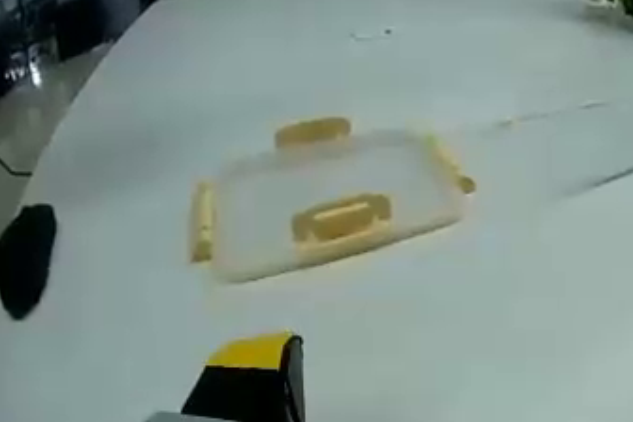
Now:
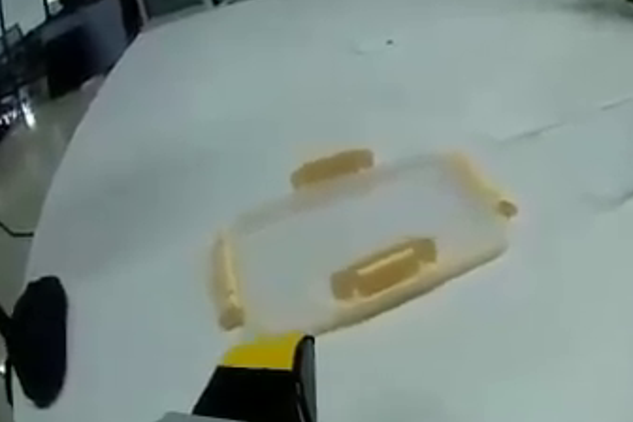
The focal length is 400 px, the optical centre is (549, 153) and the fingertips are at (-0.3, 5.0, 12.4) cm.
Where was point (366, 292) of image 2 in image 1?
[322, 238]
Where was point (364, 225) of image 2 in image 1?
[333, 187]
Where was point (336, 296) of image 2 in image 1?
[295, 238]
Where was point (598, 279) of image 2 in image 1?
[545, 256]
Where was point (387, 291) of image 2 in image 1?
[342, 239]
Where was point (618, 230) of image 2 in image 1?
[574, 215]
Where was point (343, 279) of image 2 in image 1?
[301, 222]
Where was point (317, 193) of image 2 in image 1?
[296, 153]
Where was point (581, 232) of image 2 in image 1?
[536, 213]
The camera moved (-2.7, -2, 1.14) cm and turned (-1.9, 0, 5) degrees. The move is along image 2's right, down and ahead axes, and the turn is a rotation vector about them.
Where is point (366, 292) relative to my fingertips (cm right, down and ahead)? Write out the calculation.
Match in image 1: (322, 238)
Lens distortion: noticeable, but triangulation still works here
With the camera's turn undone = (322, 238) rotated by (1.9, 0, -5) degrees = (331, 244)
Disparity in y = 244 - 292 = -48 px
Pixels from centre = 244 - 153 = 91 px
Depth = (focal length × move down - pixels from centre × move ahead) / disparity = (400 × (-2) - 91 × 1.14) / (-48) = (-800 - 103.74) / (-48) = -903.74 / (-48) = 18.8 cm
Right of the camera ≈ -9.8 cm
Down from the camera ≈ 7.4 cm
Offset = (right, down, depth) - fingertips = (-9.8, 7.4, 18.8) - (-0.3, 5.0, 12.4) = (-9.5, 2.4, 6.4) cm
Is that point where the fingertips would close? no
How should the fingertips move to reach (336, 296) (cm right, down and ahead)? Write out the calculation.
Match in image 1: (295, 238)
Lens distortion: noticeable, but triangulation still works here
With the camera's turn undone = (295, 238) rotated by (1.9, 0, -5) degrees = (305, 246)
Disparity in y = 246 - 296 = -50 px
Pixels from centre = 246 - 153 = 93 px
Depth = (focal length × move down - pixels from centre × move ahead) / disparity = (400 × (-2) - 93 × 1.14) / (-50) = (-800 - 106.02) / (-50) = -906.02 / (-50) = 18.1 cm
Right of the camera ≈ -11.4 cm
Down from the camera ≈ 7.6 cm
Offset = (right, down, depth) - fingertips = (-11.4, 7.6, 18.1) - (-0.3, 5.0, 12.4) = (-11.1, 2.6, 5.7) cm
Is that point where the fingertips would close? no
